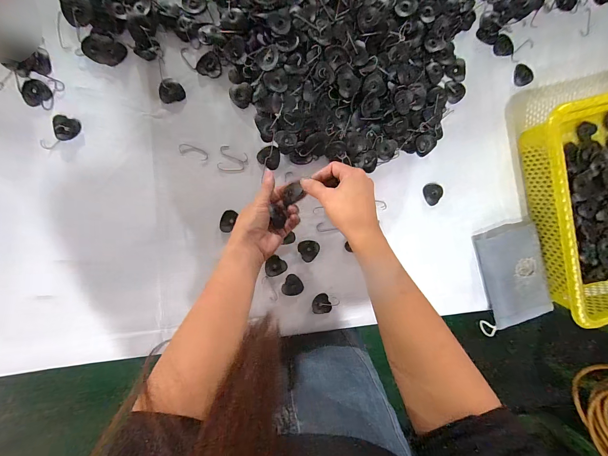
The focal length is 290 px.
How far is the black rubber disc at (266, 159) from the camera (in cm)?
45.9
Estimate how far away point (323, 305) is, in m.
0.489
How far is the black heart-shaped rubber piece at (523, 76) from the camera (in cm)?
50.1
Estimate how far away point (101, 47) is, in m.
0.412
